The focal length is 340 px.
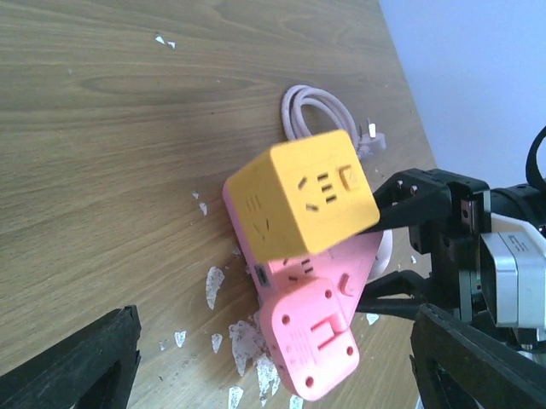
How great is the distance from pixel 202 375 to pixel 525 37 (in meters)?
0.800

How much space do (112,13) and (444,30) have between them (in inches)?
28.29

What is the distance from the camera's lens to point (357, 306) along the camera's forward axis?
0.834 ft

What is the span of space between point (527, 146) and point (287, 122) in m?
0.627

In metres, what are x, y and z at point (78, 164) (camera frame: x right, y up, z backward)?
(-0.102, 0.023, -0.175)

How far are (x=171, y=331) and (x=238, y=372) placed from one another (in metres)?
0.059

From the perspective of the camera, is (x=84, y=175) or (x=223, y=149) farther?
(x=223, y=149)

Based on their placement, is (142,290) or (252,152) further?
(252,152)

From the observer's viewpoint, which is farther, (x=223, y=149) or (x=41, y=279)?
(x=223, y=149)

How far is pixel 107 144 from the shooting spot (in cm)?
18.9

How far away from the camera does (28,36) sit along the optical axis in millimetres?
171

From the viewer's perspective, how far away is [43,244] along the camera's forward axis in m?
0.155

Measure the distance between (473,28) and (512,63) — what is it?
103 mm

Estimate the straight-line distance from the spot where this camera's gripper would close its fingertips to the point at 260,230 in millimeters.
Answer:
105

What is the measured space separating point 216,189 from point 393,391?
0.305 meters

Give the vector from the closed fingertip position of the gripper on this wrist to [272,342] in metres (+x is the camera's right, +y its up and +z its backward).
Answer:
(0.000, -0.046, -0.102)

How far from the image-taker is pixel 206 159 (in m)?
0.242

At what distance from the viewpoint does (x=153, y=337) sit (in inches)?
7.20

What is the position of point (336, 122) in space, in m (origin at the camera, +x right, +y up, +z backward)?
(0.078, 0.104, -0.405)

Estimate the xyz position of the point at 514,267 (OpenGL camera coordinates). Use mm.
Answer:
(122, -30, -166)

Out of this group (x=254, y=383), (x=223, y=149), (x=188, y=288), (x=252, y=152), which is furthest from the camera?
(x=252, y=152)

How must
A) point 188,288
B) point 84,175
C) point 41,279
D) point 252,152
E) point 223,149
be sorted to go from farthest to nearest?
point 252,152, point 223,149, point 188,288, point 84,175, point 41,279

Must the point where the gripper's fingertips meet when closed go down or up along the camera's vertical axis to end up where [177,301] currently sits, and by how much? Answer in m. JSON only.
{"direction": "down", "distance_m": 0.021}

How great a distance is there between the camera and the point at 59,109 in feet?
0.571

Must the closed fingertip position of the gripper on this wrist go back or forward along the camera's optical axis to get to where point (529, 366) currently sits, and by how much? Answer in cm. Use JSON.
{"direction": "back", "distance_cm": 3.3}

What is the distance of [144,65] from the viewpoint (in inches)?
8.69

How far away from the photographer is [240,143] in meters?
0.274
